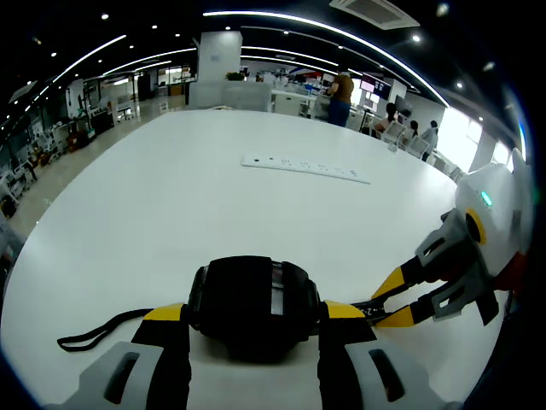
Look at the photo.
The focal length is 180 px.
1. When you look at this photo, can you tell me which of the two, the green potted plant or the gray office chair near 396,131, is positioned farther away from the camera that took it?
Seen from the camera, of the green potted plant and the gray office chair near 396,131 the further one is the green potted plant.
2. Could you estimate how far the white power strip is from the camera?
In camera coordinates, the white power strip has a depth of 36.7 cm.
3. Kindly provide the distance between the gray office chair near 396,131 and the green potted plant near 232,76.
The gray office chair near 396,131 and the green potted plant near 232,76 are 313.4 cm apart.
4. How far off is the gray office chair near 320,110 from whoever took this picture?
The distance between the lens and the gray office chair near 320,110 is 266.6 cm.
